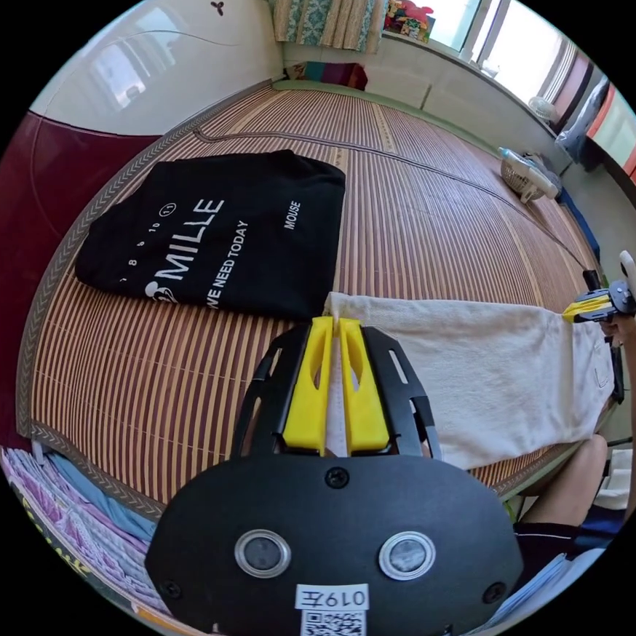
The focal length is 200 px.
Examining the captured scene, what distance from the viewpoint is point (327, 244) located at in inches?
11.58

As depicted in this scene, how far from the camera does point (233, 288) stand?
243 mm

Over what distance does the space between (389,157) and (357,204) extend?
0.296 metres

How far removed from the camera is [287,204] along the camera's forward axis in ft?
0.999

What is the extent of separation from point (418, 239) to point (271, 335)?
12.08 inches

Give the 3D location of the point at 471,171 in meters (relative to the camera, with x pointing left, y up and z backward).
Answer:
(-0.595, 0.582, -0.538)

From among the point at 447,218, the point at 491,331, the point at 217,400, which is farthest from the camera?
the point at 447,218

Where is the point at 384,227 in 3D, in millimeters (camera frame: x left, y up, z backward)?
(-120, 166, -341)

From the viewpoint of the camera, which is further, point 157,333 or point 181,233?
point 181,233

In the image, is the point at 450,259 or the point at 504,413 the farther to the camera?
the point at 450,259

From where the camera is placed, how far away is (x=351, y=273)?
11.57 inches

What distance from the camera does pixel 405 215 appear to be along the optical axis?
362 mm

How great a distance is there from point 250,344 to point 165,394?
0.409 ft

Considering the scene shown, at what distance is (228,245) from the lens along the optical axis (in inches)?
10.84

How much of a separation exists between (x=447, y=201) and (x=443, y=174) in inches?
6.90

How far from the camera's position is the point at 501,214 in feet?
1.424

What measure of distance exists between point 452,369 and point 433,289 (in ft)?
0.426

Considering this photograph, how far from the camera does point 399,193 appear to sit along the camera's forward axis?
39.1cm

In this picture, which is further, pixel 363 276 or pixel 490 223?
pixel 490 223

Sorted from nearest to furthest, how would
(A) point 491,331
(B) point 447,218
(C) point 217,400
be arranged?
(C) point 217,400, (A) point 491,331, (B) point 447,218

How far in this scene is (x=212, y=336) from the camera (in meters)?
0.235

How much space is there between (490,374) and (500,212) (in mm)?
568

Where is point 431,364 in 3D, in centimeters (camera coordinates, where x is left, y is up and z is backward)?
(-14.4, -6.0, -23.4)
